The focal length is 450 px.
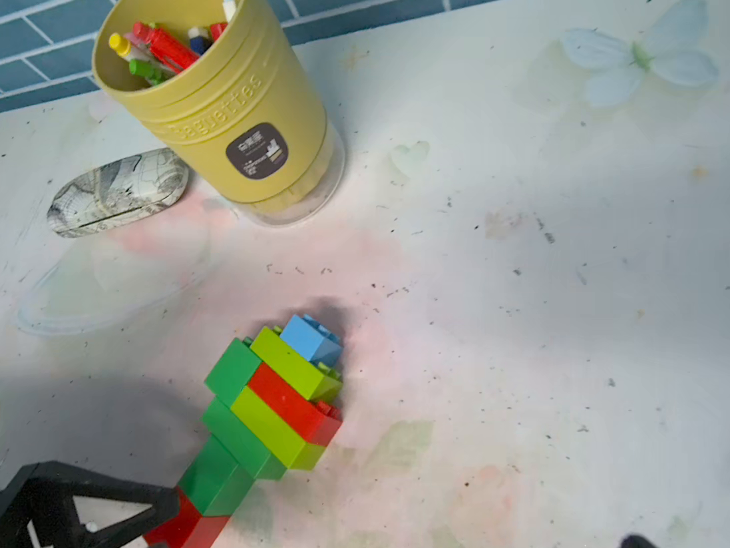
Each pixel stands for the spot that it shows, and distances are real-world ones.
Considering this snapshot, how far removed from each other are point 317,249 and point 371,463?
0.17m

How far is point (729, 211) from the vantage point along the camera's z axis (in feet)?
0.94

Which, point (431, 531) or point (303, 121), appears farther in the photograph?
point (303, 121)

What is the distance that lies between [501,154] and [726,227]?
16.1cm

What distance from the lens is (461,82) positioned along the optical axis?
0.41m

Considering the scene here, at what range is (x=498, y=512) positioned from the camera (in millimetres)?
264

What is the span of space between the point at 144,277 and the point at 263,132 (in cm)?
22.1

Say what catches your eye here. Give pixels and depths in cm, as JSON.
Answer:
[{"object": "yellow cup", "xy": [237, 116], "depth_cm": 30.4}]

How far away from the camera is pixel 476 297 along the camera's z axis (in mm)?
324

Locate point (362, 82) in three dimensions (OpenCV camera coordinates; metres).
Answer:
(-0.001, -0.174, 0.454)

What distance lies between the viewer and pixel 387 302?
13.68 inches

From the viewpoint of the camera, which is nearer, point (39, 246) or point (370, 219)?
point (370, 219)

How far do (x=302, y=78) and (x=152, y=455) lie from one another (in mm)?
303

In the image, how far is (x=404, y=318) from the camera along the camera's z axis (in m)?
0.34

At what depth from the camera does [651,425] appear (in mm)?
254

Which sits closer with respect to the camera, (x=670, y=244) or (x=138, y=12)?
(x=670, y=244)

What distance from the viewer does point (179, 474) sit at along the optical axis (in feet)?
1.16

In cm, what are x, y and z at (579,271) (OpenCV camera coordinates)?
(15.0, -0.1, 30.6)
